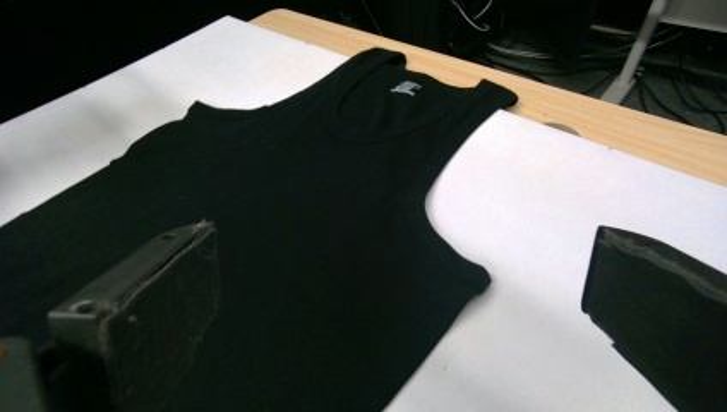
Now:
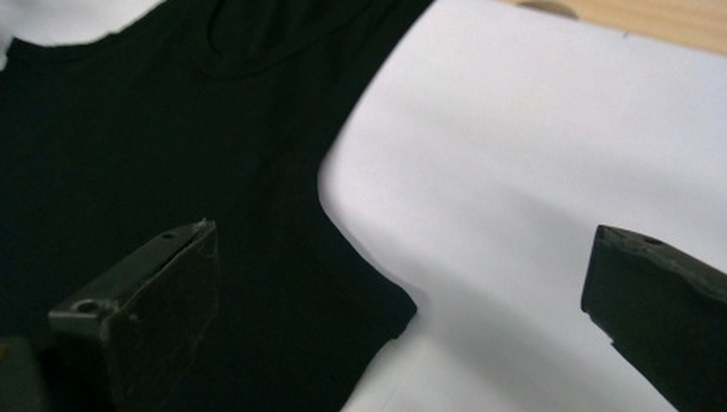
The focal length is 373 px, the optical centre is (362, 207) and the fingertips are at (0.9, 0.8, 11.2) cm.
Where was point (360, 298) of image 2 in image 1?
[455, 271]
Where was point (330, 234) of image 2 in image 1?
[434, 235]
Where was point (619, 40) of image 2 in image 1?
[606, 150]
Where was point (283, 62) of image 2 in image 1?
[395, 137]
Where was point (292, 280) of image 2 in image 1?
[410, 260]
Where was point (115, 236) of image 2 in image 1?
[281, 228]
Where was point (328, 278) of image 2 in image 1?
[433, 260]
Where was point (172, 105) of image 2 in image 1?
[315, 154]
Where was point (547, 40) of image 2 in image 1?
[563, 145]
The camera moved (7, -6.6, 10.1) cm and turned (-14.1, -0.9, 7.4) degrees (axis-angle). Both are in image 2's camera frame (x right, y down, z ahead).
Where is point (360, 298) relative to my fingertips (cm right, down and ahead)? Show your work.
In image 1: (455, 271)
Lens distortion: small
Without the rotation = (455, 271) rotated by (14.1, 0.9, -7.4) degrees = (462, 166)
Parallax in y = 166 − 298 = -132 px
Pixels from centre = 166 − 207 = -41 px
Depth = (focal length × move down − pixels from centre × move ahead) ÷ parallax = (373 × (-6.6) − (-41) × 10.1) ÷ (-132) = (-2461.8 − (-414.1)) ÷ (-132) = -2047.7 ÷ (-132) = 15.5 cm
Right of the camera = (x − centre x) × depth ÷ focal length = (360 − 362) × 15.5 ÷ 373 = -0.1 cm
Down from the camera = (y − centre y) × depth ÷ focal length = (298 − 207) × 15.5 ÷ 373 = 3.8 cm
Offset = (right, down, depth) − fingertips = (-0.1, 3.8, 15.5) − (0.9, 0.8, 11.2) = (-1.0, 3.0, 4.3) cm
Is that point where the fingertips would close? no
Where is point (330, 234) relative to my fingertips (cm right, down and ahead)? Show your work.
In image 1: (434, 235)
Lens distortion: small
Without the rotation = (434, 235) rotated by (14.1, 0.9, -7.4) degrees = (438, 133)
Parallax in x = 438 − 330 = 108 px
Pixels from centre = 438 − 362 = 76 px
Depth = (focal length × move right − pixels from centre × move ahead) ÷ parallax = (373 × 7 − 76 × 10.1) ÷ 108 = (2611 − 767.6) ÷ 108 = 1843.4 ÷ 108 = 17.1 cm
Right of the camera = (x − centre x) × depth ÷ focal length = (330 − 362) × 17.1 ÷ 373 = -1.5 cm
Down from the camera = (y − centre y) × depth ÷ focal length = (234 − 207) × 17.1 ÷ 373 = 1.2 cm
Offset = (right, down, depth) − fingertips = (-1.5, 1.2, 17.1) − (0.9, 0.8, 11.2) = (-2.4, 0.4, 5.9) cm
Is that point where the fingertips would close? no
